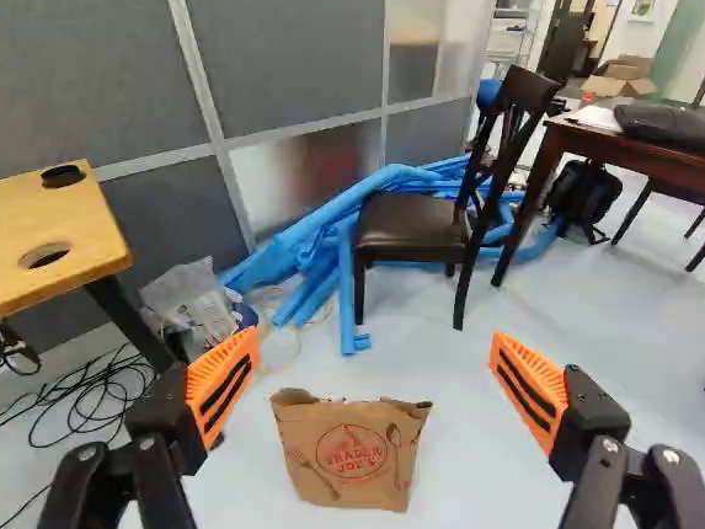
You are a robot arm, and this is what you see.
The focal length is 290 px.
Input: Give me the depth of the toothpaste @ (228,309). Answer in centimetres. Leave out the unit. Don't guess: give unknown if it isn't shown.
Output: unknown
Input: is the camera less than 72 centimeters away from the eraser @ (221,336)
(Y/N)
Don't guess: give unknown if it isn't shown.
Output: unknown
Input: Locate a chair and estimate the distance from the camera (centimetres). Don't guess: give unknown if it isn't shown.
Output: (412,224), 108.6 centimeters
